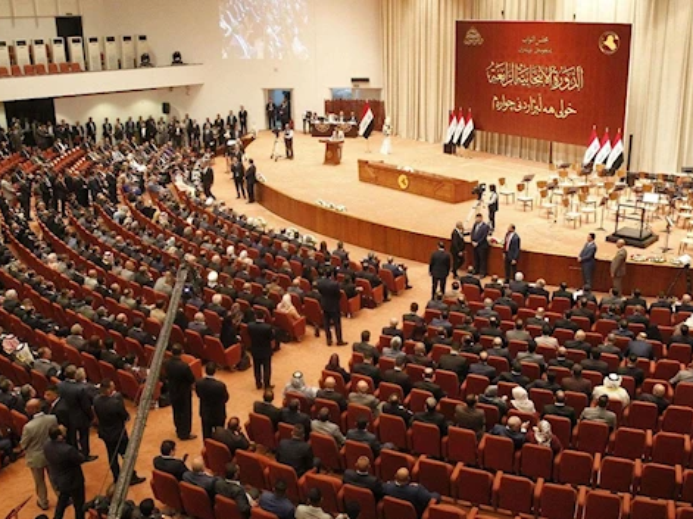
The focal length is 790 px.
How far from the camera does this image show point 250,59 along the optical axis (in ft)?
105

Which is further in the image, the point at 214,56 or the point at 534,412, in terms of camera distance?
the point at 214,56

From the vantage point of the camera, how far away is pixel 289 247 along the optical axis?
15.5 m

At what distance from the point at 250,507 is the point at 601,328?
6037 mm

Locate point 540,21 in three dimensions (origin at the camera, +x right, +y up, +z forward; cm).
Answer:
(573, 703, 2310)

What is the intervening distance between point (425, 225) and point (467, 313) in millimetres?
6262

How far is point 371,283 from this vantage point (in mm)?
14032

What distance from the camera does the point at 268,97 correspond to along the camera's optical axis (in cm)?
3292

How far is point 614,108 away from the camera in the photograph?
21372mm

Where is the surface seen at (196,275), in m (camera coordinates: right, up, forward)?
(-2.48, -0.27, 13.14)

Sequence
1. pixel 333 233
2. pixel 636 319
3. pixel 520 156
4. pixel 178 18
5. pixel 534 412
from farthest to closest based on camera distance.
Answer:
pixel 178 18, pixel 520 156, pixel 333 233, pixel 636 319, pixel 534 412

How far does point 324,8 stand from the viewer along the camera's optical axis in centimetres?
3137

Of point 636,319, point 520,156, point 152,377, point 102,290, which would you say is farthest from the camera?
point 520,156

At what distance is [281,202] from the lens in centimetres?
2098

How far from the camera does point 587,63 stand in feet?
71.8

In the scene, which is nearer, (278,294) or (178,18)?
(278,294)

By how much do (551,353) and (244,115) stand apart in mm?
24011

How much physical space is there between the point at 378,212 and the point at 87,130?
15.3 m

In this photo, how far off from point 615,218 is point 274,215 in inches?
351

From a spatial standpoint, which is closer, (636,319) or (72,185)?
(636,319)

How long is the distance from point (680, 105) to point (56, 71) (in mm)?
20772

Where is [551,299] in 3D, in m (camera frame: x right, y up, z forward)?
(3.36, -0.65, 12.84)

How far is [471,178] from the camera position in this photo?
871 inches
